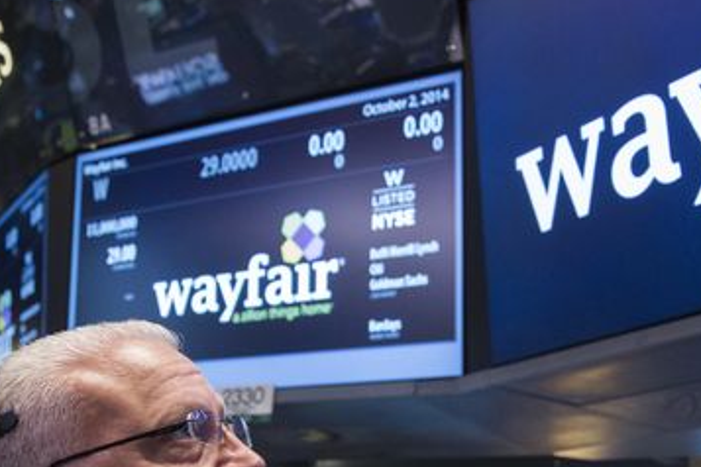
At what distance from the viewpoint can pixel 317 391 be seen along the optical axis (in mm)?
3373

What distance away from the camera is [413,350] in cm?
322

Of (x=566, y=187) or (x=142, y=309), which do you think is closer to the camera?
(x=566, y=187)

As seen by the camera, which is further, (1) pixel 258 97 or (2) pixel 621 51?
(1) pixel 258 97

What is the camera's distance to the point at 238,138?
12.3 ft

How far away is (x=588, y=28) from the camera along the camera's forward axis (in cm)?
282

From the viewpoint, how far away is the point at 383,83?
3.44 meters

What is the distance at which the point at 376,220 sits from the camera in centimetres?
335

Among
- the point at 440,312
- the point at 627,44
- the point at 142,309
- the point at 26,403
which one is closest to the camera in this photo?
the point at 26,403

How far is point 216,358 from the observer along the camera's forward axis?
3598 mm

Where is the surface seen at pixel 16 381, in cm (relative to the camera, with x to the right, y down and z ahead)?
(-36, 16, 137)

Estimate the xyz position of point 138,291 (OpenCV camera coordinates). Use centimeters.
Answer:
(-65, 18, 389)

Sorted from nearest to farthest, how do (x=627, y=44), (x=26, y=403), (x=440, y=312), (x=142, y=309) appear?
1. (x=26, y=403)
2. (x=627, y=44)
3. (x=440, y=312)
4. (x=142, y=309)

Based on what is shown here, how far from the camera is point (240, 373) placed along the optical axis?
354cm

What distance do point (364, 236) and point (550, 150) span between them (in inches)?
26.6

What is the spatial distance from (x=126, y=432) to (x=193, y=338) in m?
2.38

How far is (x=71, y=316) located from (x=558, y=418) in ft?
5.64

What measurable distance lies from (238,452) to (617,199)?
4.90 feet

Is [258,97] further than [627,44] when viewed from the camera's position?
Yes

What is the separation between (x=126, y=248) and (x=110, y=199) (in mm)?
200

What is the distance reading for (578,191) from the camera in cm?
278

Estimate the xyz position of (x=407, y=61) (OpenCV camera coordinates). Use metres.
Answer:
(0.16, -0.46, 3.40)

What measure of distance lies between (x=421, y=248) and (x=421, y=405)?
0.42 meters
